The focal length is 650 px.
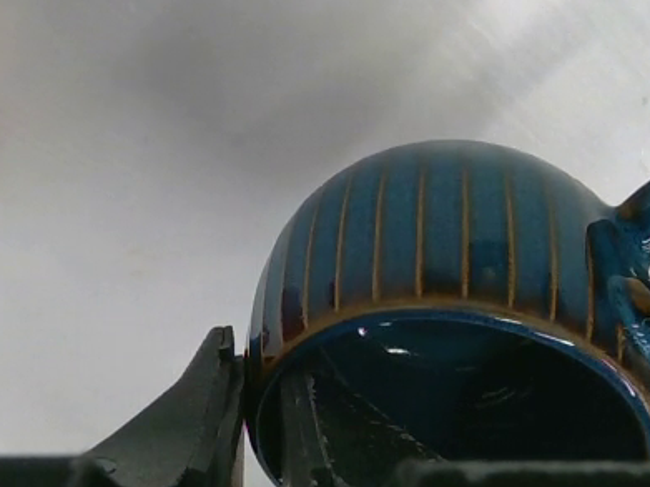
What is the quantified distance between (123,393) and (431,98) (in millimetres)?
190

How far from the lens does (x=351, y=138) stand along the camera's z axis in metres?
0.209

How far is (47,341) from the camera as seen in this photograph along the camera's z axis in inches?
10.65

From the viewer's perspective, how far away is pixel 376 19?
0.185m

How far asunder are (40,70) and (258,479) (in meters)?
0.230

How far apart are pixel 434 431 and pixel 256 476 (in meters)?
0.206

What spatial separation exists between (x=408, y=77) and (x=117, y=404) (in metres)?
0.201

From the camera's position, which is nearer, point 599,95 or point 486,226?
point 486,226

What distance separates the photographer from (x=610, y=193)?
0.220m

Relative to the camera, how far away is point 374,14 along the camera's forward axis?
185 mm

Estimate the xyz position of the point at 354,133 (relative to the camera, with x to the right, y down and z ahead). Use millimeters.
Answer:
(9, -34, 208)

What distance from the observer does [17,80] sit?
0.197 m

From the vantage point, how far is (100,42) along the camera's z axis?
19.0cm

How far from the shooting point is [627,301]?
4.21 inches

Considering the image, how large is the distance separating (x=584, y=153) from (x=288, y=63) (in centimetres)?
9.7

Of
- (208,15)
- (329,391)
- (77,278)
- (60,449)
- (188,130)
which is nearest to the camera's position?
(329,391)

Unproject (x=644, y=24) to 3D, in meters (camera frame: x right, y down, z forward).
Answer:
(0.087, -0.060, 0.186)

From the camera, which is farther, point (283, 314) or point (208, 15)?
point (208, 15)

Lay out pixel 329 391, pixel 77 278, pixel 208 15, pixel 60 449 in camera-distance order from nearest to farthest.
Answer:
pixel 329 391 → pixel 208 15 → pixel 77 278 → pixel 60 449

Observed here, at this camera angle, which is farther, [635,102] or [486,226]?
[635,102]

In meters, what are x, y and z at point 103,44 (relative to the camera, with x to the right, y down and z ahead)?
(-0.066, -0.059, 0.190)

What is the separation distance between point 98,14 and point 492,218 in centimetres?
13.5

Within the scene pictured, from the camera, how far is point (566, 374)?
135 millimetres
